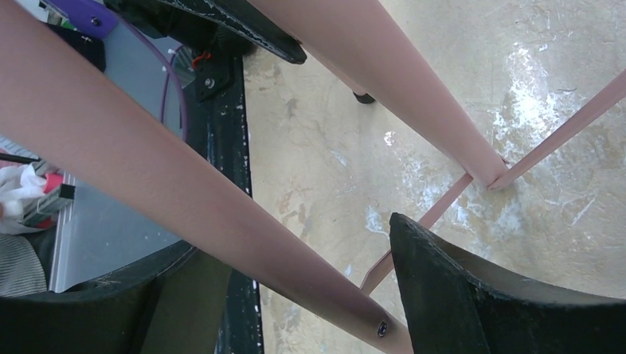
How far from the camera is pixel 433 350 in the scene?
0.093 meters

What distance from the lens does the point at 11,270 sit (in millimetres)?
726

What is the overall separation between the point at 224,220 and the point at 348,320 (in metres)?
0.062

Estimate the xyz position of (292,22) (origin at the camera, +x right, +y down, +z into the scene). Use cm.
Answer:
(-0.6, -4.6, 10.3)

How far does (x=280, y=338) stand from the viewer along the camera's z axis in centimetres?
32.2

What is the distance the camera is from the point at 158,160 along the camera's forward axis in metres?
0.069

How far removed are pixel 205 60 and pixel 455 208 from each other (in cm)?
39.2

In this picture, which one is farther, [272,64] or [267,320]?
[272,64]

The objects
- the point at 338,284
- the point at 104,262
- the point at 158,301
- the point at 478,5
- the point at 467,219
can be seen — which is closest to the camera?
the point at 158,301

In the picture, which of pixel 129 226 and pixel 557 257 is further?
pixel 129 226

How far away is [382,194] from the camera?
0.288 meters

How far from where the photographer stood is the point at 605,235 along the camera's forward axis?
19.5 centimetres

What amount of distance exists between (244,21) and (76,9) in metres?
0.761

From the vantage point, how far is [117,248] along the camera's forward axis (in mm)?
543

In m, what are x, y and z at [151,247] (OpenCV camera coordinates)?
(-0.226, 0.099, 0.481)

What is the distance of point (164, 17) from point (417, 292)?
0.430m

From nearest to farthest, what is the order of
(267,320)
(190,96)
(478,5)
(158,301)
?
(158,301) < (478,5) < (267,320) < (190,96)

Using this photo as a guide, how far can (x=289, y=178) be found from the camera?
0.357 meters

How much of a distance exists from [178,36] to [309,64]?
0.199 metres

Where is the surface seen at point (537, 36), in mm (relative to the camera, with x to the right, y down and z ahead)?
(157, -99, 239)

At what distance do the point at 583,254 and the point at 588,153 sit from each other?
0.061 meters

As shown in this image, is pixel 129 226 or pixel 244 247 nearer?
pixel 244 247

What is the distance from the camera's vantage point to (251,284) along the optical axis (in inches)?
14.03
